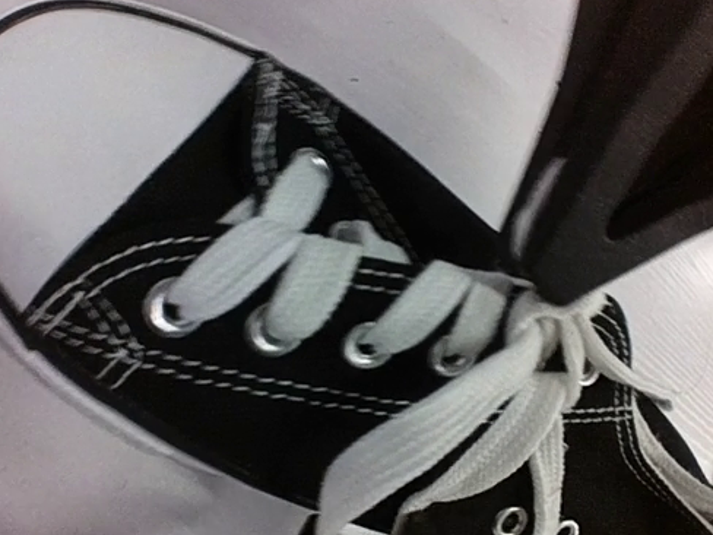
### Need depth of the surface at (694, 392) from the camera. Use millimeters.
191

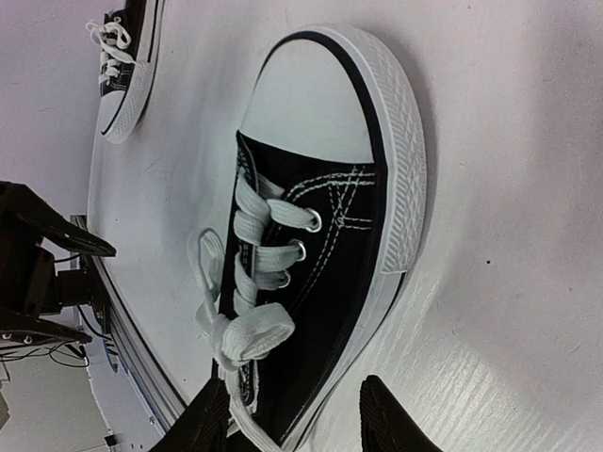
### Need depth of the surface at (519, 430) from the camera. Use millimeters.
88

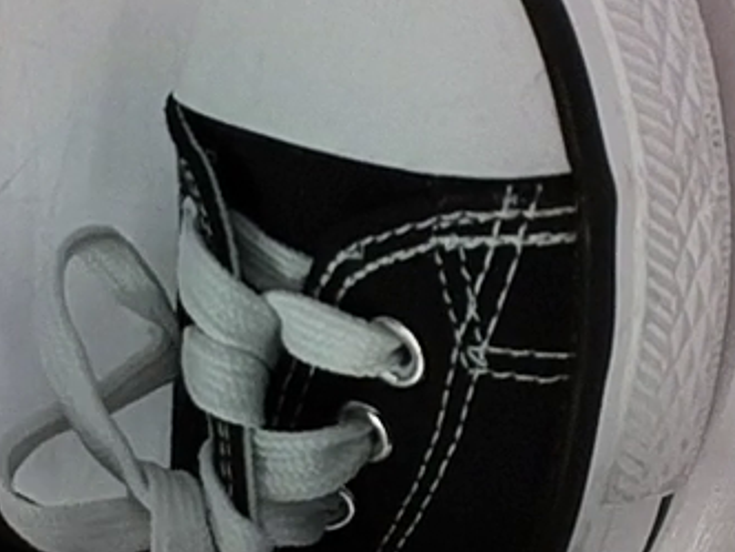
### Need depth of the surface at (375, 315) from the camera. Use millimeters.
93

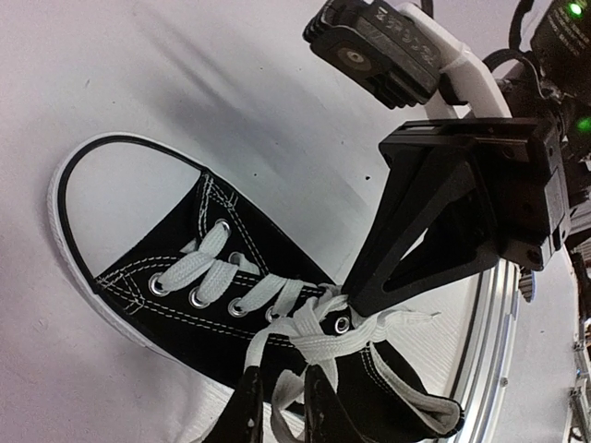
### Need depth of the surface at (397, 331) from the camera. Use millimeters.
219

